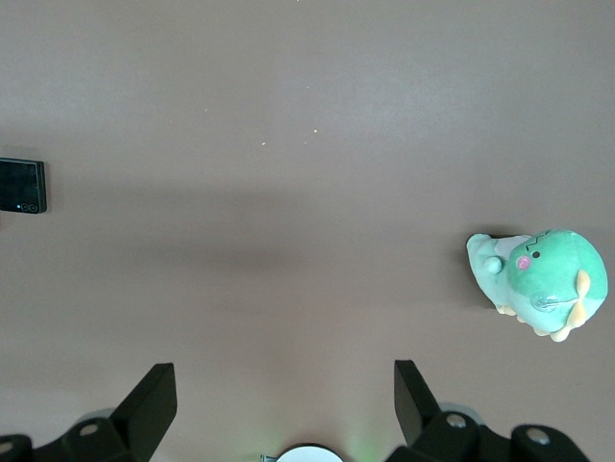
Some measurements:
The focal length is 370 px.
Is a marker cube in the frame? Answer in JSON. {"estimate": false}
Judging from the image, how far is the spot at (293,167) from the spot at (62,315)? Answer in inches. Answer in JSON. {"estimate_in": 19.0}
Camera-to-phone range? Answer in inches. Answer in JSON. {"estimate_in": 22.8}
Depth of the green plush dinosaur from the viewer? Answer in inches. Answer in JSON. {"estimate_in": 16.7}
